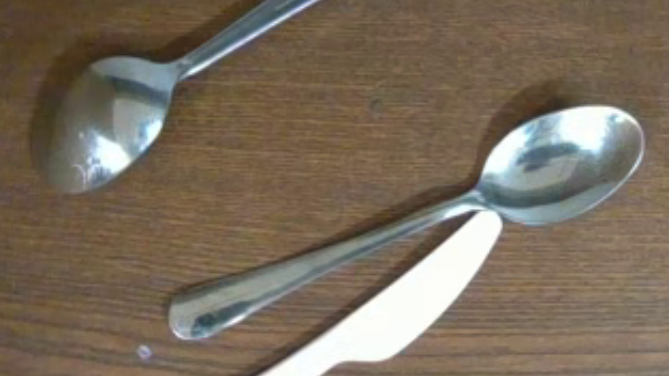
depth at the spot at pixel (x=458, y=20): 28.4 cm.
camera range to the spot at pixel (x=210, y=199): 28.4 cm.
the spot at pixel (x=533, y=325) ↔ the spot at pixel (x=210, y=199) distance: 13.7 cm.
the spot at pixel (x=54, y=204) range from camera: 29.0 cm.
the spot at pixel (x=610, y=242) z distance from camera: 26.7 cm.
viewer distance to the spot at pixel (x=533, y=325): 26.6 cm.
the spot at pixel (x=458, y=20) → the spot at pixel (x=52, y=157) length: 17.1 cm.
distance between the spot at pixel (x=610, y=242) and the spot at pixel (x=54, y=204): 22.2 cm.
